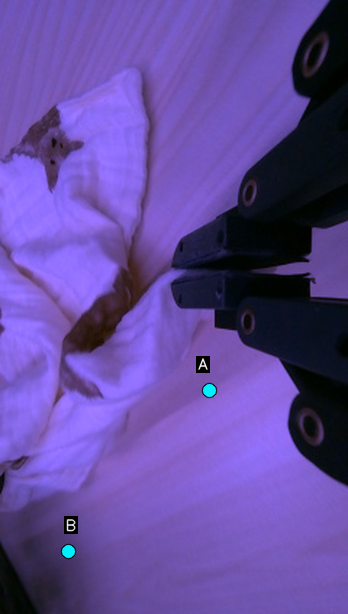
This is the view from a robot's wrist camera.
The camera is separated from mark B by 0.250 m.
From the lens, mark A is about 0.160 m away.
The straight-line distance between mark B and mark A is 0.205 m.
